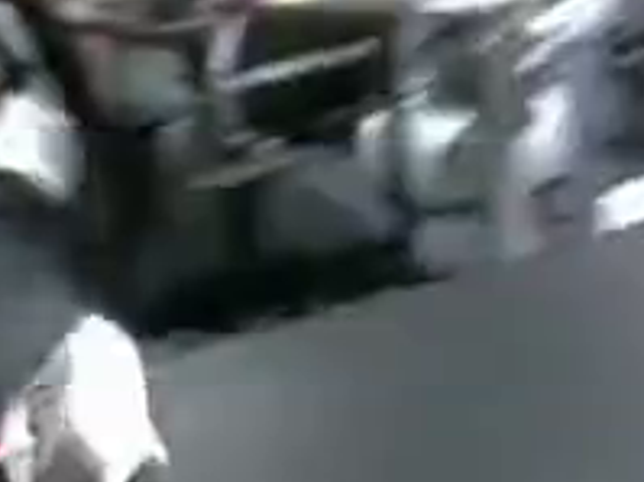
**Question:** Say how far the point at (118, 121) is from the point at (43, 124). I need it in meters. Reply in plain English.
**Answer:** Measured in 3D, the distance from the point at (118, 121) to the point at (43, 124) is 1.974 meters.

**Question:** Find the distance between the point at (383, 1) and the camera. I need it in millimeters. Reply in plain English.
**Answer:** Along the camera's viewing axis, the point at (383, 1) is 1996 millimeters out.

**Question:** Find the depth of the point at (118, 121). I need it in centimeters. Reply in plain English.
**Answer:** From the lens, the point at (118, 121) is about 176.5 centimeters away.

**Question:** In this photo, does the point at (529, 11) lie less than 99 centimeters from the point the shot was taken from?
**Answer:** no

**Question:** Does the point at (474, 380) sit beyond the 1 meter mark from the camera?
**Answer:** no

